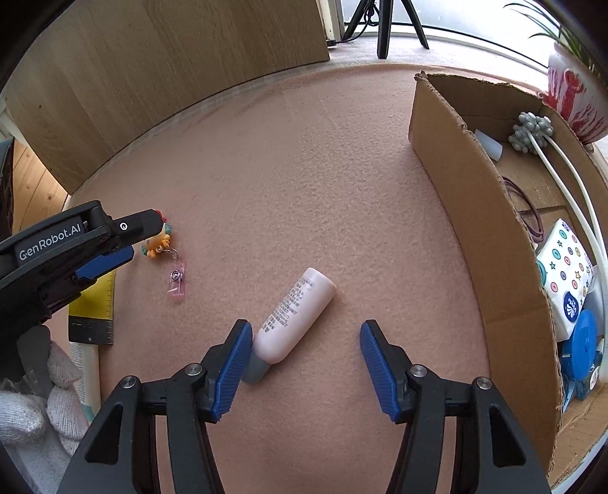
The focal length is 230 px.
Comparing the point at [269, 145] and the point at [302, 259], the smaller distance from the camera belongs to the point at [302, 259].
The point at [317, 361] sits 12.0 centimeters from the camera.
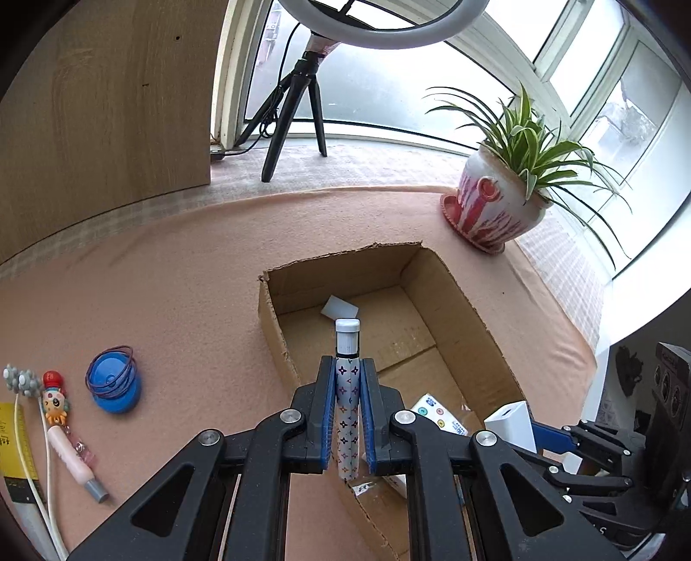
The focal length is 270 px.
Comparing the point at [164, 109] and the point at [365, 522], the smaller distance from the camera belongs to the point at [365, 522].
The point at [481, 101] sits 25.8 centimeters from the camera.
